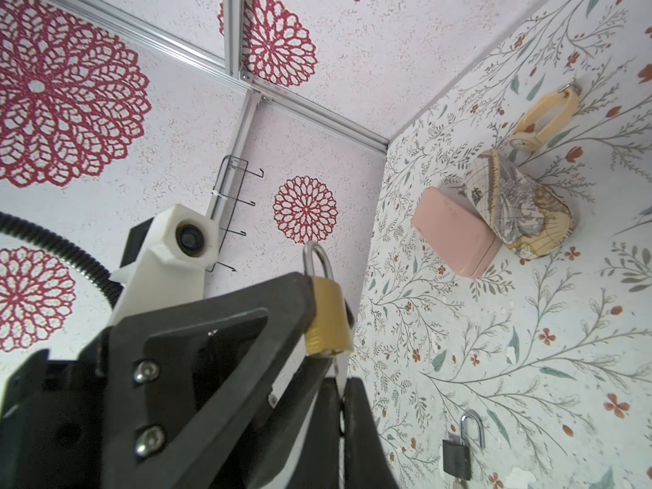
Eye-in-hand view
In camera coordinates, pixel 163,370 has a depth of 105 mm.
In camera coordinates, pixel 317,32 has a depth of 529 mm.
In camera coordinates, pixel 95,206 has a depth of 576 mm.
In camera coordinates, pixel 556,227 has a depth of 233 mm.
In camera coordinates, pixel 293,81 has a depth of 664 mm.
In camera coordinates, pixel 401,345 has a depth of 450 mm.
